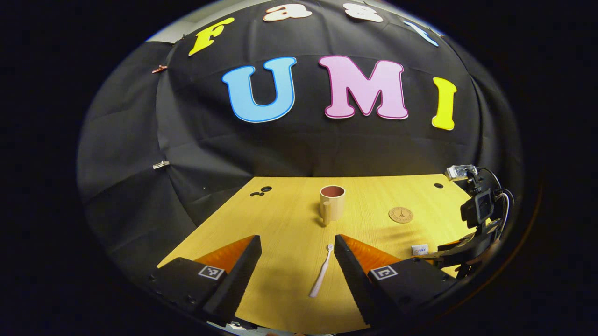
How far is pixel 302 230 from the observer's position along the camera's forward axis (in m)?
0.402

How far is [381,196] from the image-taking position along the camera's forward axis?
0.502m

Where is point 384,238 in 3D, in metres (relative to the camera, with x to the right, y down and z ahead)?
(0.231, 0.204, 0.316)

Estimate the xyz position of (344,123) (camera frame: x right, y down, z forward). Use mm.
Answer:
(177, -212, 537)

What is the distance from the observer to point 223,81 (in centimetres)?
46.7

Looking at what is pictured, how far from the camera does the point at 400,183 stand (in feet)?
1.842

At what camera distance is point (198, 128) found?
58.9 cm

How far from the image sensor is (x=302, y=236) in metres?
0.378

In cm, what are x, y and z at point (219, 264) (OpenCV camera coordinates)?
(-5.9, 7.9, 8.0)

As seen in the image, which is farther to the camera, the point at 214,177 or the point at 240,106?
the point at 214,177

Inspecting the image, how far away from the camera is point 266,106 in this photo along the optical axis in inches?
20.76

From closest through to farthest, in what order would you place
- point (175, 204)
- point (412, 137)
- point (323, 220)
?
point (323, 220) → point (412, 137) → point (175, 204)

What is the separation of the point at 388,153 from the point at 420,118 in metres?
0.242

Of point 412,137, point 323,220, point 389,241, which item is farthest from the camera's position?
point 412,137

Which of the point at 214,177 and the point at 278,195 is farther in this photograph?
the point at 214,177

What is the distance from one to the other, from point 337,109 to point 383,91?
21.4 cm

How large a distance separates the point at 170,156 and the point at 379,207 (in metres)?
0.964

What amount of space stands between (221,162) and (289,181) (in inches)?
14.43

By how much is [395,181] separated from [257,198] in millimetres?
620

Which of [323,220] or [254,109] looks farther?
[254,109]

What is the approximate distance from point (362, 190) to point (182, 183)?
869 mm

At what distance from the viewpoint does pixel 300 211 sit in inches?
19.31

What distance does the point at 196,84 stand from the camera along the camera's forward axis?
1.550ft
